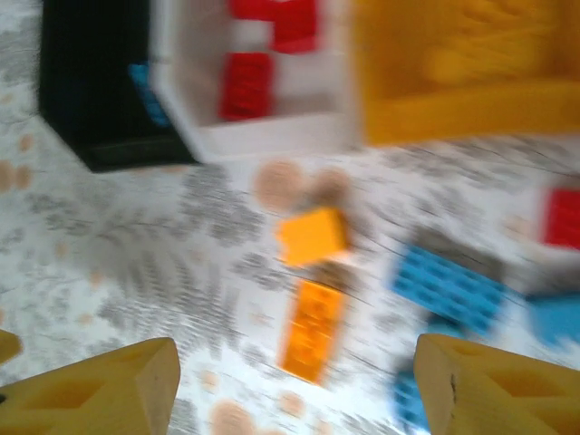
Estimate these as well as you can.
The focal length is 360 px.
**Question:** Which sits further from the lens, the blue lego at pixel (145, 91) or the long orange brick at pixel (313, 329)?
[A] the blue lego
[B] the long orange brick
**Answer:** [A]

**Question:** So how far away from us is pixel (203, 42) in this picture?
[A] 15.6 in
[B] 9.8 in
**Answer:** [B]

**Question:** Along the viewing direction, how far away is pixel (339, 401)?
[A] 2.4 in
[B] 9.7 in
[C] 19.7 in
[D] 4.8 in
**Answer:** [B]

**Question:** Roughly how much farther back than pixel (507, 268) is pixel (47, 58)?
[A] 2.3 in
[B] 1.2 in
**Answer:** [A]

